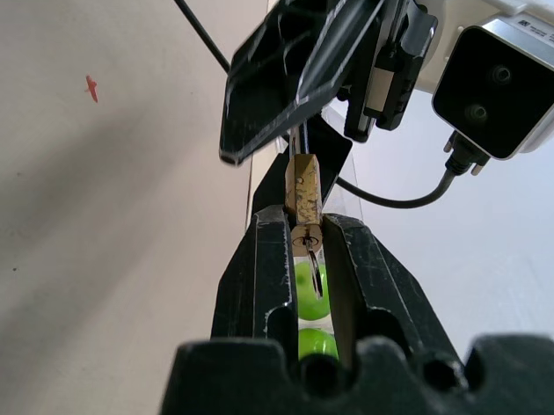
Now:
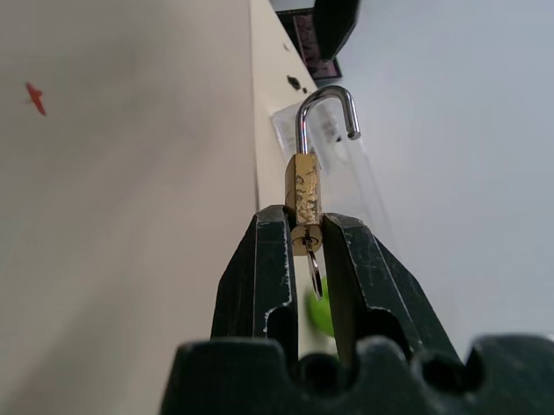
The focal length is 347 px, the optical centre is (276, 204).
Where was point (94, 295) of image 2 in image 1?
[95, 229]
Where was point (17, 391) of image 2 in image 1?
[39, 279]
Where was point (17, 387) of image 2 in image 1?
[39, 276]
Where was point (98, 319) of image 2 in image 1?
[96, 247]
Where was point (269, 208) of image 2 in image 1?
on the gripper
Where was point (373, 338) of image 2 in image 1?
on the gripper
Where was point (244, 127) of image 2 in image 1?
hidden
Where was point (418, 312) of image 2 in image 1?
on the gripper
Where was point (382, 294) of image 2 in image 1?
on the gripper
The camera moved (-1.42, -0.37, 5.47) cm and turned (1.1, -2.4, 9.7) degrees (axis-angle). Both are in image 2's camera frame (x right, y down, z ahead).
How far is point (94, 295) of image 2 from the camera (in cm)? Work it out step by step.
Match in image 1: (95, 229)
Lens distortion: small
With the camera's turn undone = (95, 229) rotated by (-1.1, 2.4, -9.7) degrees = (120, 264)
Shift in y = 264 − 295 = -31 px
Pixels from centre = 264 − 204 = 60 px
Depth = (focal length × move down − pixels from centre × move ahead) / shift = (347 × (-0.37) − 60 × 5.47) / (-31) = (-128.39 − 328.2) / (-31) = -456.59 / (-31) = 14.7 cm
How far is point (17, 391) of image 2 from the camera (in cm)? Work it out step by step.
Match in image 1: (39, 279)
Lens distortion: small
With the camera's turn undone = (39, 279) rotated by (-1.1, 2.4, -9.7) degrees = (75, 321)
Shift in y = 321 − 391 = -70 px
Pixels from centre = 321 − 204 = 117 px
Depth = (focal length × move down − pixels from centre × move ahead) / shift = (347 × (-0.37) − 117 × 5.47) / (-70) = (-128.39 − 639.99) / (-70) = -768.38 / (-70) = 11.0 cm
